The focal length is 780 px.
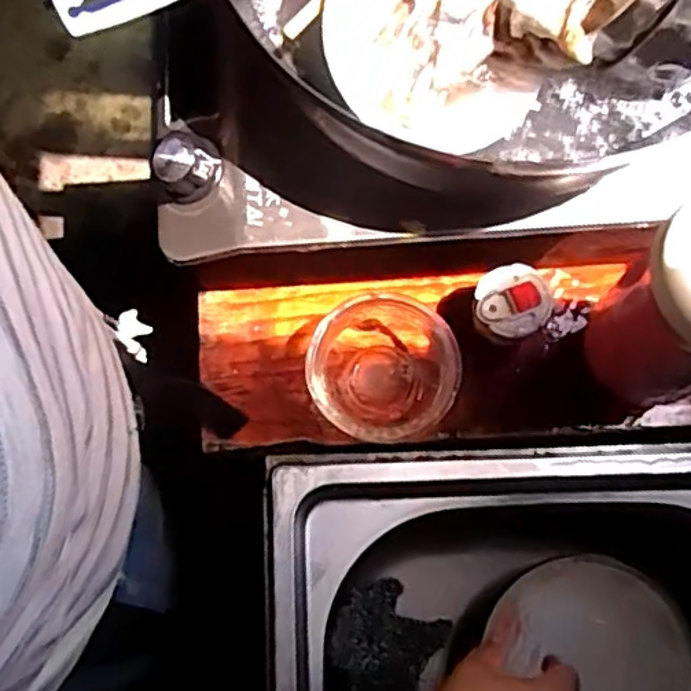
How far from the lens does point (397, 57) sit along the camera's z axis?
1.456ft

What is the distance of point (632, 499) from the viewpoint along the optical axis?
20.98 inches

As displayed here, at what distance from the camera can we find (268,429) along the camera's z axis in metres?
0.515

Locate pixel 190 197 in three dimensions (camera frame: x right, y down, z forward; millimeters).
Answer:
(-94, -89, 469)

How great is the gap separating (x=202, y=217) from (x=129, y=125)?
1.036 m

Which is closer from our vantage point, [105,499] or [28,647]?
[28,647]

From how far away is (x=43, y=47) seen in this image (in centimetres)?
143.9

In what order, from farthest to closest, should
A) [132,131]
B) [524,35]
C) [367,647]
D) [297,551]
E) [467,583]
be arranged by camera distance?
[132,131] > [467,583] > [367,647] > [297,551] > [524,35]

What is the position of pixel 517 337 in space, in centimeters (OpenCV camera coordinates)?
(10.6, -0.5, 48.3)

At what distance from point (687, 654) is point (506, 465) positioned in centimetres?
24.2

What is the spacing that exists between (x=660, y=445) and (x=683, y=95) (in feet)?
0.730

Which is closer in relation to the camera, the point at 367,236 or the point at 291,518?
the point at 367,236

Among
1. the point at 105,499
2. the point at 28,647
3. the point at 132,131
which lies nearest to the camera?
the point at 28,647

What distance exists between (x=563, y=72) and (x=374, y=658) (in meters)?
0.420

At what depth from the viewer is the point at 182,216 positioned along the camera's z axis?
47.3 cm

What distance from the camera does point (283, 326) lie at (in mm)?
529

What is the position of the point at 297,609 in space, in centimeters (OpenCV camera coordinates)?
(-3.1, 16.9, 49.1)

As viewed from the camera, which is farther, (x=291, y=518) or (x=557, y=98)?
(x=291, y=518)

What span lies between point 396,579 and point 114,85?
115.2cm

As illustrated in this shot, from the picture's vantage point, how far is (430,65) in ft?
1.422

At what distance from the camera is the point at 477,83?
0.438 m

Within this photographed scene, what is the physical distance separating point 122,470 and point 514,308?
0.255 m

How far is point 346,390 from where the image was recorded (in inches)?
20.00
